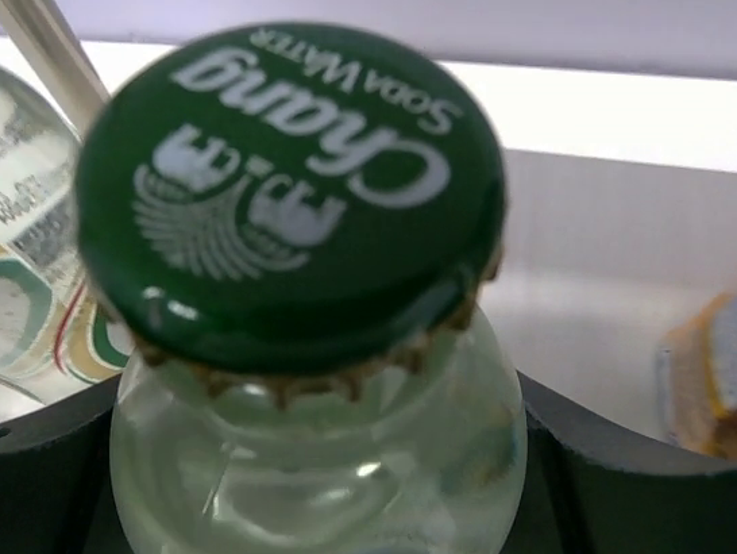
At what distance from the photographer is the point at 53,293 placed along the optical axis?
0.132m

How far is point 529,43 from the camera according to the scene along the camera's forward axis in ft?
1.164

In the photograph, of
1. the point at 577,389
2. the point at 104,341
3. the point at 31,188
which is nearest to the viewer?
the point at 31,188

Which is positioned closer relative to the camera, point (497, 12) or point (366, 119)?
point (366, 119)

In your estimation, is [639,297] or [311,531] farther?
[639,297]

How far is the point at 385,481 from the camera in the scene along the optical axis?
0.070 meters

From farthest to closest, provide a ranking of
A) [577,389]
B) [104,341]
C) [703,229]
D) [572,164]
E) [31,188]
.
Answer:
[572,164] > [703,229] > [577,389] > [104,341] > [31,188]

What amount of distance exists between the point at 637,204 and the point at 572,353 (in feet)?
0.266

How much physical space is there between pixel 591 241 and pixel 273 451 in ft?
0.647

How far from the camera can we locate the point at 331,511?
0.069 meters

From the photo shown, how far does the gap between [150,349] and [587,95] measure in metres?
0.357

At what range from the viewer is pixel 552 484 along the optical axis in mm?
72

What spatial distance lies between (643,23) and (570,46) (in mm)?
43

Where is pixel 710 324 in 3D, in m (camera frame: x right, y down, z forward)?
(0.105, 0.015, 0.163)

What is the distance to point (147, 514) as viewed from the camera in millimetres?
77

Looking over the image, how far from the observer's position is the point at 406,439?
0.071 m

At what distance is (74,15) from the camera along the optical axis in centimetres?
40.7

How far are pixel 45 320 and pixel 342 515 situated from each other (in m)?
0.105

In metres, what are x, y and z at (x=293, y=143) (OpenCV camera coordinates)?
(-0.009, -0.015, 0.060)

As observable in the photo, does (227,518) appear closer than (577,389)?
Yes

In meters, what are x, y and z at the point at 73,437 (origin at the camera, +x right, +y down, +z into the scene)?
(-0.042, 0.023, 0.073)

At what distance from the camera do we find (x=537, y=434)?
3.14 inches

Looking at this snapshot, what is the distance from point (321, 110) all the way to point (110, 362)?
129mm
